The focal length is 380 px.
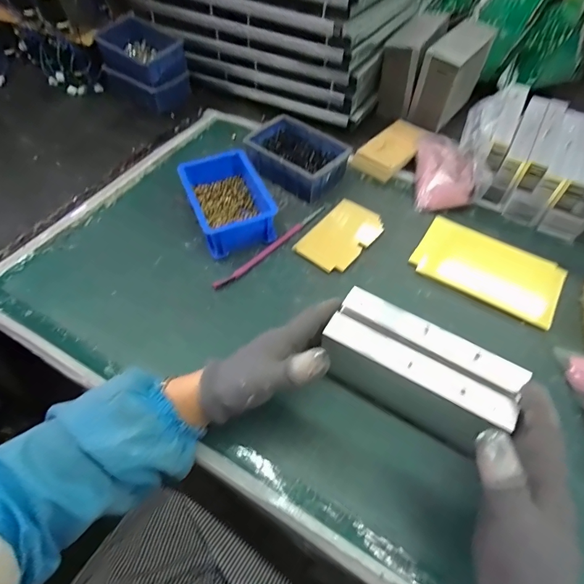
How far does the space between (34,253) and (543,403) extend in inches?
23.73

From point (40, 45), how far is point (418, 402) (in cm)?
98.8

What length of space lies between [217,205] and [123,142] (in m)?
0.255

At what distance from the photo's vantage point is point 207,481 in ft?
1.638

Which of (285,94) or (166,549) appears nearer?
(166,549)

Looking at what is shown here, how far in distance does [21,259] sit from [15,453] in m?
0.304

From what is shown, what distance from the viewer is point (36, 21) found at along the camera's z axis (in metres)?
0.763

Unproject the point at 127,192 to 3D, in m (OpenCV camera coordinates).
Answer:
(-0.254, -0.153, 0.582)

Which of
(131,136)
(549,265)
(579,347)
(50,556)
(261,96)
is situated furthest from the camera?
(261,96)

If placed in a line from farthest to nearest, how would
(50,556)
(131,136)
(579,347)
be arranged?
1. (131,136)
2. (579,347)
3. (50,556)

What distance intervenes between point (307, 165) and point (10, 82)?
73.2 cm

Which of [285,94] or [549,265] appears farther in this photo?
[285,94]

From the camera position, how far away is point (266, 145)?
59.2cm

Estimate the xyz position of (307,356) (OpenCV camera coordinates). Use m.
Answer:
(0.011, 0.048, 0.281)

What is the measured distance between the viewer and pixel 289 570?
45.9cm

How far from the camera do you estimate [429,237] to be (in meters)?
0.517

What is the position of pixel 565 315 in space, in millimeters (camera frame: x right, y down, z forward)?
(319, 27, 439)

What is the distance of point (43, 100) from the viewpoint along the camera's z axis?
0.771 metres

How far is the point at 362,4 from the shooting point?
1.699 ft

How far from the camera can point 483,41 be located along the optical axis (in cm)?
60.4

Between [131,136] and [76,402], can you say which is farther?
[131,136]

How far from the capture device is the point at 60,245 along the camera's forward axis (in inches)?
20.13

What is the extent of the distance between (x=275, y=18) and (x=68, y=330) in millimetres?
579
